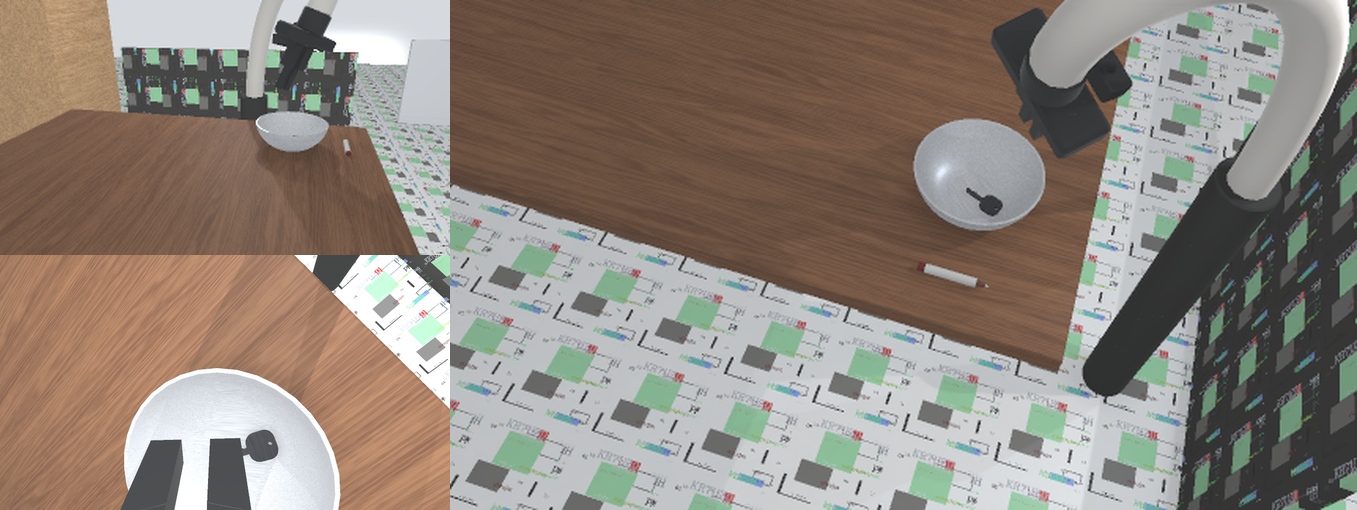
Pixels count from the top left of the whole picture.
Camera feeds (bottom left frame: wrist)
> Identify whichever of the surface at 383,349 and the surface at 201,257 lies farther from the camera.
Farther: the surface at 201,257
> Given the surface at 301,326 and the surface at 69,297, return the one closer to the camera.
It's the surface at 301,326.
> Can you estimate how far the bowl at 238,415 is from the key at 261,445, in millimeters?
It's about 34 mm.
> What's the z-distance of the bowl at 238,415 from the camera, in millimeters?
About 217 mm from the camera.
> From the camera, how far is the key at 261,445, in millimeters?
Maybe 209 mm.
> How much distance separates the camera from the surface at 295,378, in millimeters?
Roughly 204 mm from the viewpoint.
